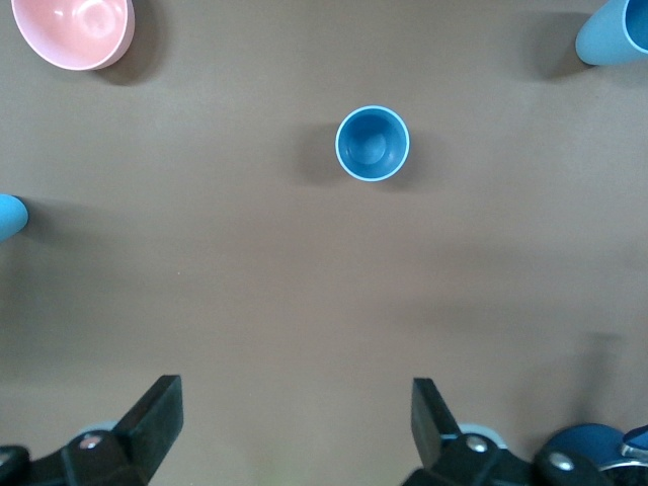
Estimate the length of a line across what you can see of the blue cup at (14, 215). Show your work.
True size: about 5.1 cm
Edges: (14, 197), (14, 234)
Apparent size = 234 - 197 = 37 px
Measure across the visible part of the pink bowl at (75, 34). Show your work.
True size: about 12.3 cm
Edges: (22, 35), (133, 35)
Apparent size = 133 - 22 = 111 px
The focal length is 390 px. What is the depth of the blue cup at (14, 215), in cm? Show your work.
Distance = focal length * true size / apparent size = 390 * 5.1 / 37 = 53.8 cm
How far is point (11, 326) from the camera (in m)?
0.610
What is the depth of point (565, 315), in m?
0.560
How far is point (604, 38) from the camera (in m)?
0.427
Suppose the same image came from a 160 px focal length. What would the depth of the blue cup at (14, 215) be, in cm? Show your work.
Distance = focal length * true size / apparent size = 160 * 5.1 / 37 = 22.1 cm
